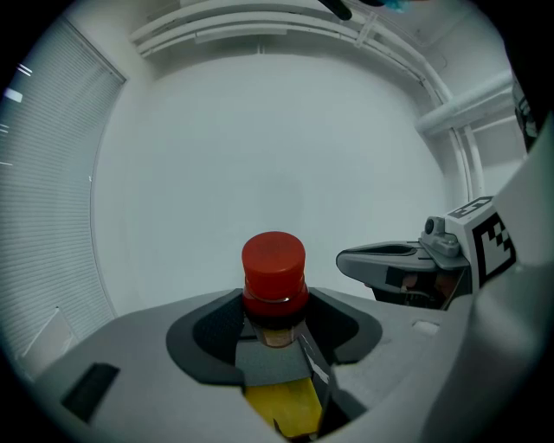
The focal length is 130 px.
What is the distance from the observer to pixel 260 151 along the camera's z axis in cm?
73.1

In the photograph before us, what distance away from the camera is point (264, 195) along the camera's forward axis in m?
0.737

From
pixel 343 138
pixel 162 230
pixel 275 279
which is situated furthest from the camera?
pixel 343 138

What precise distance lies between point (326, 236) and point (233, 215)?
0.574 meters

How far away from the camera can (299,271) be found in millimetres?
77

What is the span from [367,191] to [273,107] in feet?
2.849

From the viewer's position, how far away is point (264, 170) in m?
0.735

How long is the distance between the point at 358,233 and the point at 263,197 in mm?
666

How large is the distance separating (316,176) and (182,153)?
2.820 ft

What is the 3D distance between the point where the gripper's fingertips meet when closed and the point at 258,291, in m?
0.037

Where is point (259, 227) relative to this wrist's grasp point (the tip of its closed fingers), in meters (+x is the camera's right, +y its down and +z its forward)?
(-0.112, -0.016, 0.627)

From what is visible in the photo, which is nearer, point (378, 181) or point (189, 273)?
point (189, 273)

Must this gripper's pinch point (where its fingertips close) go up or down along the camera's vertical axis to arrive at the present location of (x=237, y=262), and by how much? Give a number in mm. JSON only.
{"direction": "down", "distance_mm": 185}

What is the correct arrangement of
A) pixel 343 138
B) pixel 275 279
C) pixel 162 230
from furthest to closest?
1. pixel 343 138
2. pixel 162 230
3. pixel 275 279

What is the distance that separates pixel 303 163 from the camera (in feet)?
2.489

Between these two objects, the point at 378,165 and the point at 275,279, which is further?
the point at 378,165

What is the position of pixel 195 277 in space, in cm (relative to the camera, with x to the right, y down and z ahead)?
(-49.1, 33.4, 67.0)

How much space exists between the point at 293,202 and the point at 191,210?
0.599 m

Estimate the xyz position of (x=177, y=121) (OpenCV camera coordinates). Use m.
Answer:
(-0.709, -0.706, 0.648)

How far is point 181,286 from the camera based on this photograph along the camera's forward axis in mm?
649

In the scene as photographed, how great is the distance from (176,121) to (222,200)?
2.339 ft

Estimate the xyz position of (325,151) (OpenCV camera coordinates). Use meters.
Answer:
(0.315, -0.456, 0.766)

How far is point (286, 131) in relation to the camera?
743 mm

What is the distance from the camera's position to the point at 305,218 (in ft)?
2.514

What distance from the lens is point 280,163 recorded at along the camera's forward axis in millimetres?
745

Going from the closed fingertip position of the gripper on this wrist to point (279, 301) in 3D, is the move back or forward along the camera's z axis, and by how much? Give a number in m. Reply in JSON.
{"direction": "back", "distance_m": 0.028}
